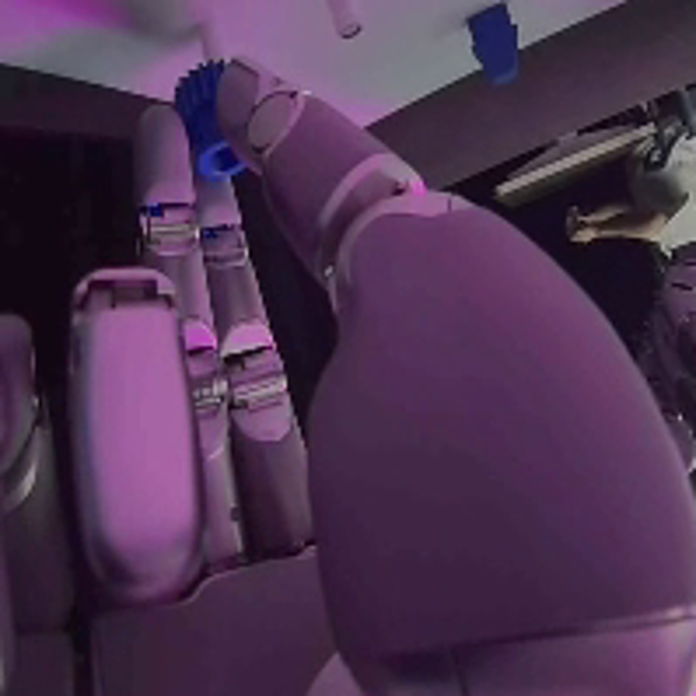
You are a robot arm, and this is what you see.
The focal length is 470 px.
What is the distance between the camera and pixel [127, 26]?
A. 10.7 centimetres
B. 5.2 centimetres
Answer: A
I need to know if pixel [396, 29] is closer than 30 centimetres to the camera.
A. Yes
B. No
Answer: A
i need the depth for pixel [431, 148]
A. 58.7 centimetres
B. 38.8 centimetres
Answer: B
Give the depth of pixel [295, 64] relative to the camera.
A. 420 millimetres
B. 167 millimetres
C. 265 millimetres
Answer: B
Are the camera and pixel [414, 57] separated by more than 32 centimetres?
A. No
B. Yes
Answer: A
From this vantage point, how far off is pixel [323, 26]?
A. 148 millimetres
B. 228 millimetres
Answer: A
